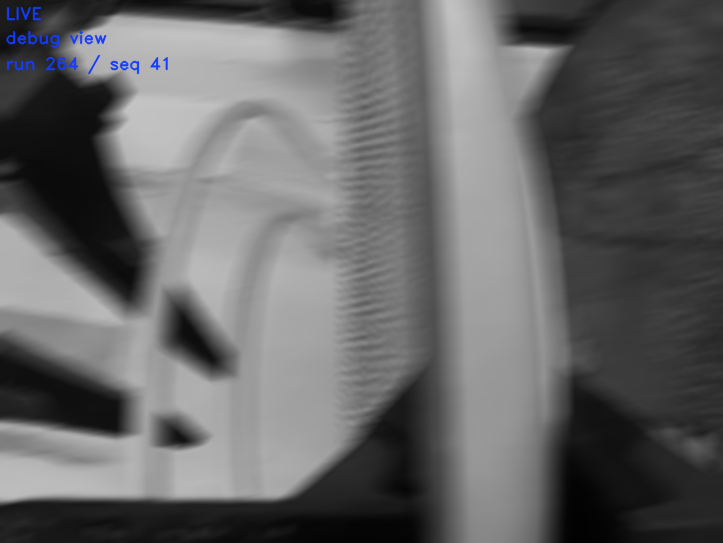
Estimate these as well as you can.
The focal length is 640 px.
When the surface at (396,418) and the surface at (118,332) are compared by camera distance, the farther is the surface at (118,332).
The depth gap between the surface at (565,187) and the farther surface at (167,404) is 90 mm.
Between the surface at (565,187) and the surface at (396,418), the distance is 176 mm.
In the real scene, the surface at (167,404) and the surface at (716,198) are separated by 264 mm, point to point.
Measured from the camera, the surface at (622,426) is 72 mm away.
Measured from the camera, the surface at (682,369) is 158 mm away.
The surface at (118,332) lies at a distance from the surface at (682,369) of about 274 mm.
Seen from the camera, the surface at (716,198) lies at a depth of 146 mm.
